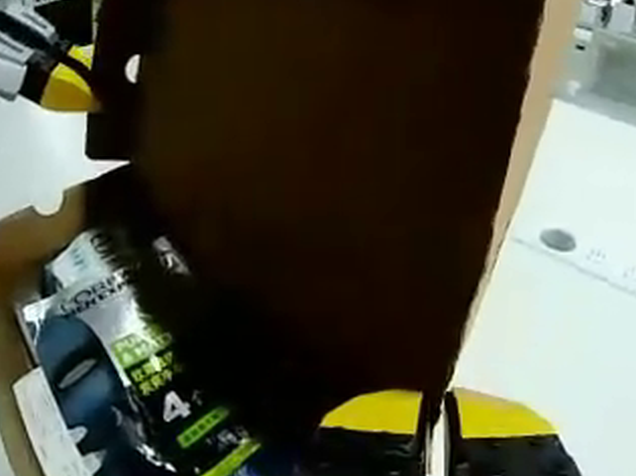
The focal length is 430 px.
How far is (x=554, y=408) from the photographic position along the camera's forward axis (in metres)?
0.233

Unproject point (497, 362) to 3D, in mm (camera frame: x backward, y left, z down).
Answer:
(-273, -121, 91)

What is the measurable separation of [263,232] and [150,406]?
100 mm

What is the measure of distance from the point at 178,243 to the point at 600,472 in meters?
0.302

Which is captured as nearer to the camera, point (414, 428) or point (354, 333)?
point (414, 428)

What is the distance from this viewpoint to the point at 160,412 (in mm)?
178

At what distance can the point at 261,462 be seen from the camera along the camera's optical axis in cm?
16.5

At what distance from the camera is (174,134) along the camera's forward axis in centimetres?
25.0

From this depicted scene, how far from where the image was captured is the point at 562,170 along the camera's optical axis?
521mm

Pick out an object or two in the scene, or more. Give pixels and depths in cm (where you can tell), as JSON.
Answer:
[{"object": "open shoe box", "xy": [21, 277]}, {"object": "glossy printed packet", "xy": [130, 378], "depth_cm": 19.0}]

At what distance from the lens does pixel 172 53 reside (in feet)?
0.775

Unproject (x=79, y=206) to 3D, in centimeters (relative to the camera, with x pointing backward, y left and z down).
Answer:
(-30.0, 19.1, -1.8)

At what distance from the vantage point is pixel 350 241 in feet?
0.527

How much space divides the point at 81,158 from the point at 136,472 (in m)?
0.511

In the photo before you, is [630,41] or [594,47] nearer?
[630,41]

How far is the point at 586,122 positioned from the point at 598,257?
1.644 ft

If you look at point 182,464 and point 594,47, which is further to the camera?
point 594,47

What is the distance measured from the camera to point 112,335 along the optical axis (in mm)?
208
